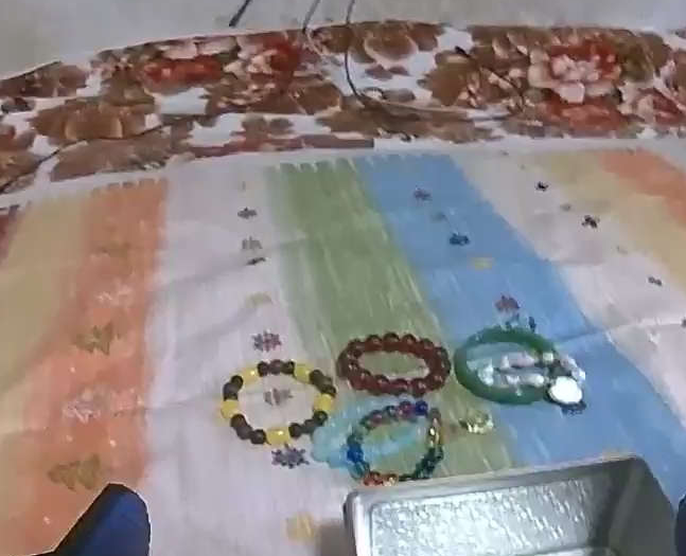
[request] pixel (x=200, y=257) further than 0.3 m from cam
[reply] Yep
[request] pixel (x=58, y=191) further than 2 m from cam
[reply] Nope
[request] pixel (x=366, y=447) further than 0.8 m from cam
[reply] Nope
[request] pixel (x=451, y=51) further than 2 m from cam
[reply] Nope
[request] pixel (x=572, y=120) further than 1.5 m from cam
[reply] Nope
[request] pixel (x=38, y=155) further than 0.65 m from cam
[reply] Yep
